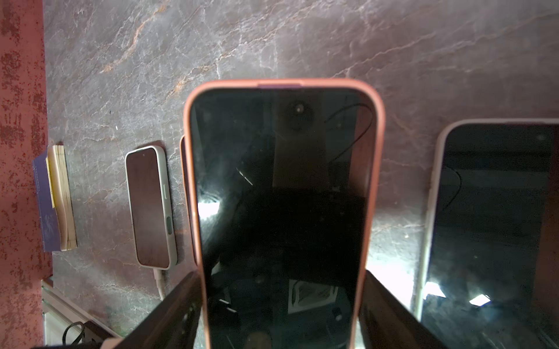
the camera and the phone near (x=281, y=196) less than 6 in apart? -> yes
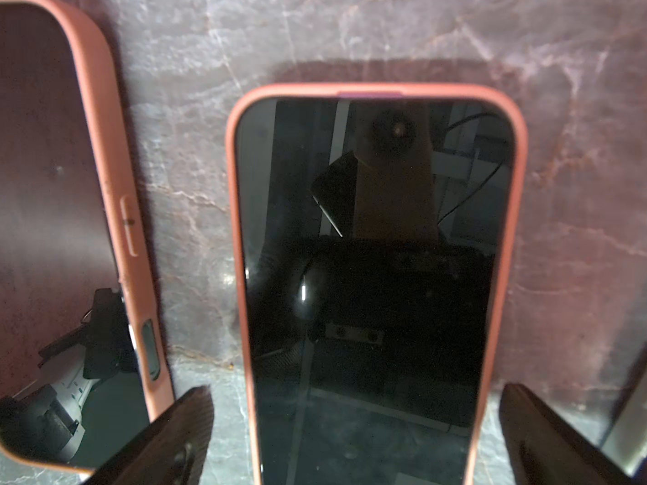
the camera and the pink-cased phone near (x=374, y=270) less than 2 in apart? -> no
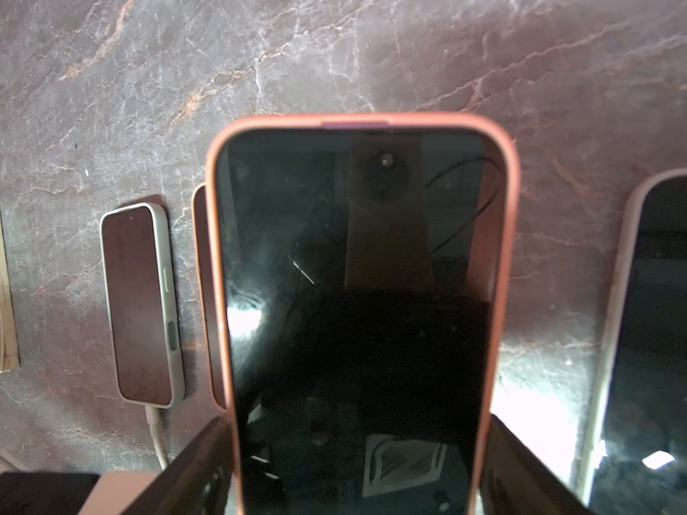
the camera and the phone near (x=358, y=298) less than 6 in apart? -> yes
